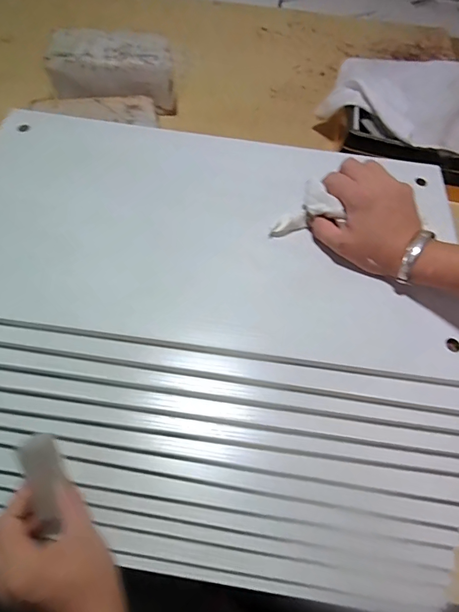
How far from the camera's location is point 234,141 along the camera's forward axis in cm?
46.6

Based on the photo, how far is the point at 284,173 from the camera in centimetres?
45.0

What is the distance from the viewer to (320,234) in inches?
15.37

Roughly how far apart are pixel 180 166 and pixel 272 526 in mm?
408

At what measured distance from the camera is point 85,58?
0.617 meters

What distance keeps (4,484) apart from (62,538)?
0.313ft

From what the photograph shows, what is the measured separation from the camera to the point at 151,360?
34.2 centimetres

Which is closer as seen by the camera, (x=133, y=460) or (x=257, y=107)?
(x=133, y=460)

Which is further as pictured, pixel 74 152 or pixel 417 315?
pixel 74 152

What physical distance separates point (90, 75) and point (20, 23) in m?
0.353

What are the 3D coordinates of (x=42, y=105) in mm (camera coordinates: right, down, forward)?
(-304, -327, 604)

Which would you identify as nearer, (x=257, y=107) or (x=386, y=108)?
(x=386, y=108)

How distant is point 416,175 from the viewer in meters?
0.466

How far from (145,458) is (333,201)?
313mm

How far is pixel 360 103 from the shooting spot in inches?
23.42

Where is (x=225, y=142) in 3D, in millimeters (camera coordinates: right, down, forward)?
(-5, -207, 467)

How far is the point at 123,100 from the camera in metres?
0.630

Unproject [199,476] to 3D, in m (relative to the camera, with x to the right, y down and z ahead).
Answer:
(-0.029, 0.164, 0.357)

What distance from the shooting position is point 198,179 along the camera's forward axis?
0.443m

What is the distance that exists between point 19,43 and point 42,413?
2.690 ft

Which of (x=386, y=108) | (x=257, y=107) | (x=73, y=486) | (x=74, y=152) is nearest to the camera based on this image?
(x=73, y=486)

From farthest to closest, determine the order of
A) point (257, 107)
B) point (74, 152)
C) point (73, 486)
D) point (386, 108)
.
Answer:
point (257, 107) → point (386, 108) → point (74, 152) → point (73, 486)

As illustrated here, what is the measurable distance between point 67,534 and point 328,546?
241 mm
